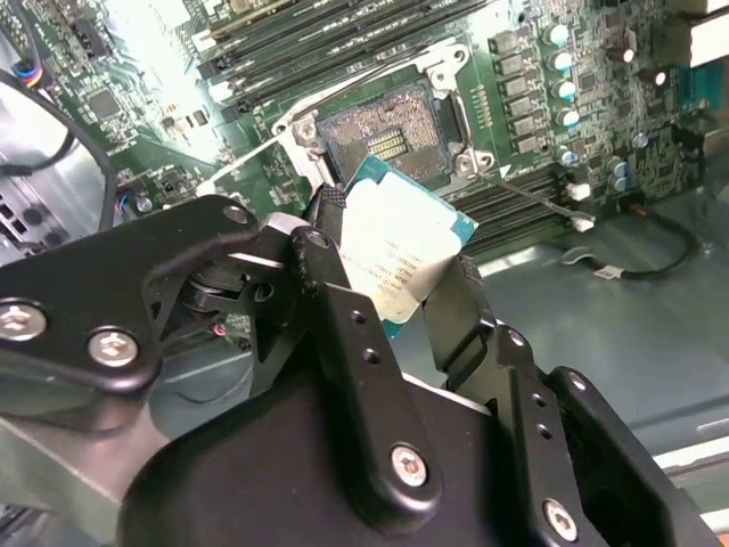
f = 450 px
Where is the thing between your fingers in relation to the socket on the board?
It is held right next to the socket, with one corner overlapping the socket's edge in your view.
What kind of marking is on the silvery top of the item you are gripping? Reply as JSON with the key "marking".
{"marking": "lines of small printed text"}
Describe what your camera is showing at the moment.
A black robotic gripper is holding a processor chip near an open socket on a green computer motherboard, with memory slots and cables around it.
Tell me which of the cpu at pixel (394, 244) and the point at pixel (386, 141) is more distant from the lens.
the point at pixel (386, 141)
